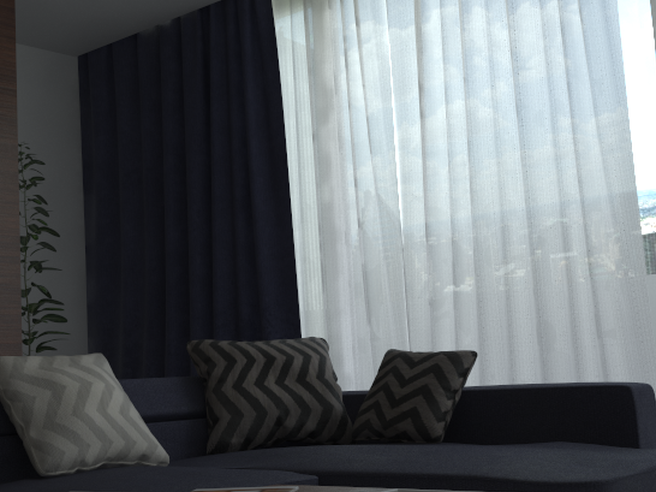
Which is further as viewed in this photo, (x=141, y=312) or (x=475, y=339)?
(x=141, y=312)

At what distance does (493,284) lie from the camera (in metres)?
4.54

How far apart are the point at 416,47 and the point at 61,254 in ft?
8.16

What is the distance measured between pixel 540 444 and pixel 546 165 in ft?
4.66

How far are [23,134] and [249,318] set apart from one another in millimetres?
1770

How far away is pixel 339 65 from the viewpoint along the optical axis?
513 cm

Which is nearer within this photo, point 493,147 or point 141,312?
point 493,147

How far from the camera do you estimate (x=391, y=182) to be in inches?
193

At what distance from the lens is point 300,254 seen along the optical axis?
17.2 feet

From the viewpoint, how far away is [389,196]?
4.91 meters

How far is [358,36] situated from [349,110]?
35cm

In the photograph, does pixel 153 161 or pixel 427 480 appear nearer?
pixel 427 480

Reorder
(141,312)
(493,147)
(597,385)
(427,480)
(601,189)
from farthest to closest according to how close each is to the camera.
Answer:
(141,312), (493,147), (601,189), (597,385), (427,480)

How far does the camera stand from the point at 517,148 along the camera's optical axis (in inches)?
179

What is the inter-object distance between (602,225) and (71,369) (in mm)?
2150

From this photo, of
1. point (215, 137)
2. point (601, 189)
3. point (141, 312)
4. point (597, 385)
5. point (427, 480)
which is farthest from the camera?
point (141, 312)

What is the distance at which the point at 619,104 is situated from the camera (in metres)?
4.21

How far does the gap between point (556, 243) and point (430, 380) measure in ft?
3.16

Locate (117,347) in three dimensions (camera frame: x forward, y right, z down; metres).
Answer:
(5.98, -1.20, 0.57)

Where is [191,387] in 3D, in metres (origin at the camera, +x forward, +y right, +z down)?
(4.05, -0.52, 0.54)

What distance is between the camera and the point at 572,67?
4.32 metres

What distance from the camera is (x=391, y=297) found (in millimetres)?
4861

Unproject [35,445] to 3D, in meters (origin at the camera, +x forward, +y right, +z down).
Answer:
(3.13, -0.87, 0.60)
